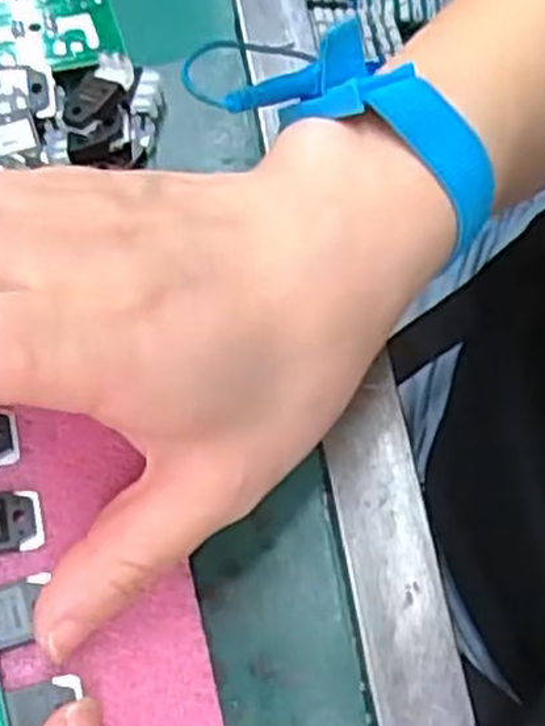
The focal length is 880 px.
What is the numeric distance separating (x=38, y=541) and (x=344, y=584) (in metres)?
0.084

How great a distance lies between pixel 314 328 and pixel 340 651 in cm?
8.9

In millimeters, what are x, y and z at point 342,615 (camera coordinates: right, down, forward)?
(18, 68, 237)

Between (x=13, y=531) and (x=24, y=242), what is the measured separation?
76mm

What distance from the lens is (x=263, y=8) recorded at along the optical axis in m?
0.327

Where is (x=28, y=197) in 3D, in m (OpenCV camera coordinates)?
(-0.055, -0.037, 0.197)

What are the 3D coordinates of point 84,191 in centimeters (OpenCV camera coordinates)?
(-4.4, -3.9, 20.4)

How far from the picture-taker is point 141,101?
29.3 cm

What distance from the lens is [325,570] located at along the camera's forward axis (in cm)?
24.1

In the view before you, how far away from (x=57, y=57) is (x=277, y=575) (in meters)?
0.182

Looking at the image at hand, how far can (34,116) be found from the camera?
28.4 cm

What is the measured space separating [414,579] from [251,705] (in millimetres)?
55

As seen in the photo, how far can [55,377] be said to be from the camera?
0.176m

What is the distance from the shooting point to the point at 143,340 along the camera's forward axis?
18.1cm

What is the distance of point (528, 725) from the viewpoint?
360 millimetres

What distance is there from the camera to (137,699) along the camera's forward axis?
20.6 centimetres

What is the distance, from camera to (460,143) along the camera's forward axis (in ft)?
0.774
